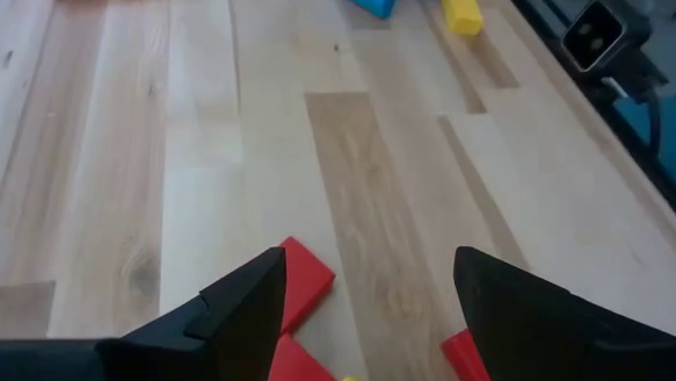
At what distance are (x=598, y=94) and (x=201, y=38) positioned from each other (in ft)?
1.029

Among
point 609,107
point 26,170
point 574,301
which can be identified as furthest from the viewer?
point 609,107

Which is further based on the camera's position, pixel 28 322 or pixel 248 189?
pixel 248 189

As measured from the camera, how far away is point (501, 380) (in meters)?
0.080

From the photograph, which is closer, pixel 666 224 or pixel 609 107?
pixel 666 224

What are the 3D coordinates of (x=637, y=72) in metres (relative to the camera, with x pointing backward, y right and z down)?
(-0.279, 0.222, -0.087)

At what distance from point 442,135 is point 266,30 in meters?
0.156

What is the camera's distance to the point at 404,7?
13.42 inches

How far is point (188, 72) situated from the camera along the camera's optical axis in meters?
0.252

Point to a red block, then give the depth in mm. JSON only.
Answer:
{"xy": [302, 280], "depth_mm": 169}

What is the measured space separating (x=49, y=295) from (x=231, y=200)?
90 mm

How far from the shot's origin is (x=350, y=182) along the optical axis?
0.222 m

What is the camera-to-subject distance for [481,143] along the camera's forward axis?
258 mm

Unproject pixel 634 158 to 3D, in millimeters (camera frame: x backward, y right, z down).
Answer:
(-273, 217, -23)

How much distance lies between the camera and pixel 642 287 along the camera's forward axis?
21.3 cm

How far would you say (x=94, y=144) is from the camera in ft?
0.685

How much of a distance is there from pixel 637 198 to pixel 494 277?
23.8 cm

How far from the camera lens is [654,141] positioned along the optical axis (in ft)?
0.917
